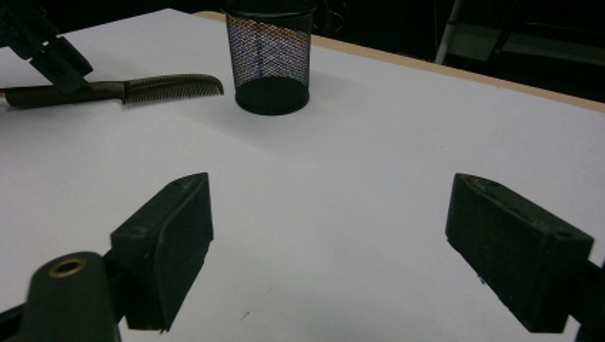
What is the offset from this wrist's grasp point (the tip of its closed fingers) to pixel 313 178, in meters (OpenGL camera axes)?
(0.000, 0.000, -0.140)

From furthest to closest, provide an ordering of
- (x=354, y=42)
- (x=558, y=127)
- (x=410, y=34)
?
(x=354, y=42)
(x=410, y=34)
(x=558, y=127)

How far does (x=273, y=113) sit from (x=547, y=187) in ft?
0.823

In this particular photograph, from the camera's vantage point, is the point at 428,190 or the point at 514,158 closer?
the point at 428,190

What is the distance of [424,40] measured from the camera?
1833 mm

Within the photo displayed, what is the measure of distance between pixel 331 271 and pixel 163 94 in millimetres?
273

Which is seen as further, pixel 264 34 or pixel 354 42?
pixel 354 42

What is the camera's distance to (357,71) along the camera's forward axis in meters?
0.406

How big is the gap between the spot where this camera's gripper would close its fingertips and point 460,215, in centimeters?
4.4

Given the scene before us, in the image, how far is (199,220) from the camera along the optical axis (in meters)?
0.086

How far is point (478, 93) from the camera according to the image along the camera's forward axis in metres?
0.369

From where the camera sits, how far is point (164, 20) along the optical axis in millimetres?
550

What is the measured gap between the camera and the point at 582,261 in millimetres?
62

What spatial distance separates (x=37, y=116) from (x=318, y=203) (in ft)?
0.979

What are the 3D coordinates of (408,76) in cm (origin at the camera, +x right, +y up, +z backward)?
(13.8, 12.2, -40.1)

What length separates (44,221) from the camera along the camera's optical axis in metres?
0.212

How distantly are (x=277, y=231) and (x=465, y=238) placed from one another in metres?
0.140

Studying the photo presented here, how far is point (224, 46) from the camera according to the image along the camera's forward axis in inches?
18.28

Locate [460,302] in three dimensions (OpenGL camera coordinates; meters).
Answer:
(0.091, -0.076, -0.177)

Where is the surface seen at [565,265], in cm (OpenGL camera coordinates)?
(5.3, -1.9, -6.2)

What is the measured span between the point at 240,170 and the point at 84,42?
39.1 centimetres

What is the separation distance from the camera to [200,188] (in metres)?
0.087

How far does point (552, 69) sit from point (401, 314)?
116.3cm

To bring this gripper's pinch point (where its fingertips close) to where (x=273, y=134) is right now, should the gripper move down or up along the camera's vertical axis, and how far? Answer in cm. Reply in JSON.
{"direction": "up", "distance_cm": 4.1}

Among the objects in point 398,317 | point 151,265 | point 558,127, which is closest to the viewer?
point 151,265

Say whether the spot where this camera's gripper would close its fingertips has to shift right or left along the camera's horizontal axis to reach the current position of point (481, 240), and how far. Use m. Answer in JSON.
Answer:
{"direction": "right", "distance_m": 0.039}

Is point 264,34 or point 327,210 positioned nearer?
point 327,210
